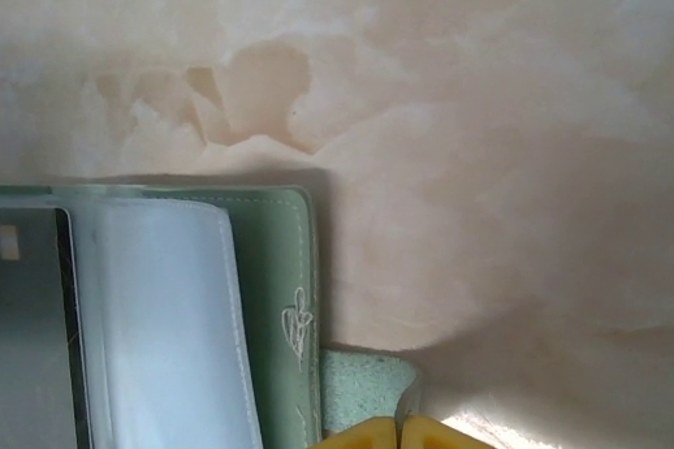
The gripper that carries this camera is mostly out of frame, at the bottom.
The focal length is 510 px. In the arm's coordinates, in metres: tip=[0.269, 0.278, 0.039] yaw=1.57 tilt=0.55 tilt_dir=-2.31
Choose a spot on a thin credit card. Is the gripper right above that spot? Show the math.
Thin credit card: pixel (34, 394)
Going straight down, the gripper lands at: (451, 390)
Offset right in the image ≈ -0.141 m
Offset up in the image ≈ -0.019 m
Image right, in the arm's axes = (cos(yaw), sin(yaw)) = (cos(1.57), sin(1.57)) = (0.001, 1.000)
Image up, in the arm's axes = (-sin(yaw), cos(yaw)) = (-1.000, 0.001)
Move = offset right * image right + offset up * image up = -0.141 * (0.001, 1.000) + (-0.019) * (-1.000, 0.001) = (0.019, -0.141) m
Goal = tip + move = (0.269, 0.278) + (0.019, -0.141) = (0.288, 0.137) m
Length of the move = sqrt(0.019^2 + (-0.141)^2) = 0.142 m
Lined up (within 0.02 m)? 0.142 >= 0.02, so no
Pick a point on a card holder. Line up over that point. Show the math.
Card holder: pixel (176, 431)
Going straight down, the gripper lands at: (451, 390)
Offset right in the image ≈ -0.076 m
Offset up in the image ≈ -0.019 m
Image right, in the arm's axes = (cos(yaw), sin(yaw)) = (cos(1.57), sin(1.57)) = (0.001, 1.000)
Image up, in the arm's axes = (-sin(yaw), cos(yaw)) = (-1.000, 0.001)
Move = offset right * image right + offset up * image up = -0.076 * (0.001, 1.000) + (-0.019) * (-1.000, 0.001) = (0.019, -0.076) m
Goal = tip + move = (0.269, 0.278) + (0.019, -0.076) = (0.288, 0.202) m
Length of the move = sqrt(0.019^2 + (-0.076)^2) = 0.078 m
Lined up to begin with (within 0.02 m)? 0.078 >= 0.02, so no
